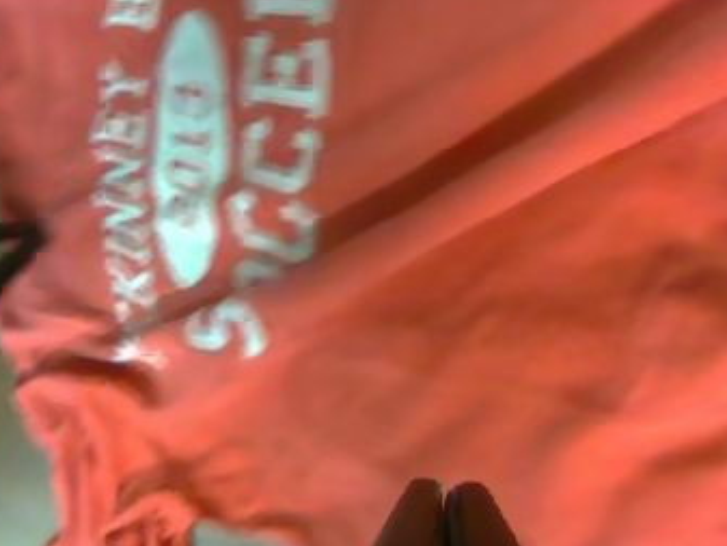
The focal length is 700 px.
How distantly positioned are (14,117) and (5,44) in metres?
0.051

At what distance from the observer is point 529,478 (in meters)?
0.288

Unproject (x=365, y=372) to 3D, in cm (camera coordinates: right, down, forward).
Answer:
(0.2, 4.7, 33.9)

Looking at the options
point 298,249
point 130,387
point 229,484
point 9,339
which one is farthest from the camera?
point 9,339

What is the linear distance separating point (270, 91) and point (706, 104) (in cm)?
20.9

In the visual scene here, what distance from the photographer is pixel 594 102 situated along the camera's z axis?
24.6 cm

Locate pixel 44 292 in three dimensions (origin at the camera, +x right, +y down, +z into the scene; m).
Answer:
(-0.224, 0.014, 0.526)

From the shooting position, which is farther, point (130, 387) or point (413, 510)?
point (130, 387)

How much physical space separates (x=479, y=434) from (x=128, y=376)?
26.2 centimetres

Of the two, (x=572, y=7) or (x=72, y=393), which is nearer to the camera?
(x=572, y=7)

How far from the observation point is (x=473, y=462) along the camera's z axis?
305 millimetres

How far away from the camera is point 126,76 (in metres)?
0.427

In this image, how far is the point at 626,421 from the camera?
10.08 inches

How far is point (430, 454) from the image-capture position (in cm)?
32.0

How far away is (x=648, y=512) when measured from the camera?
0.255 meters

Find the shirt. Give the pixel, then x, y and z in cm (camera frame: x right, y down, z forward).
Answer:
(689,197), at (11.2, -2.6, 22.9)

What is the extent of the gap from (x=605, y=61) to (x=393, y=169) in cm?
10.4

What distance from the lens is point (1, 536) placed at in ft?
2.110
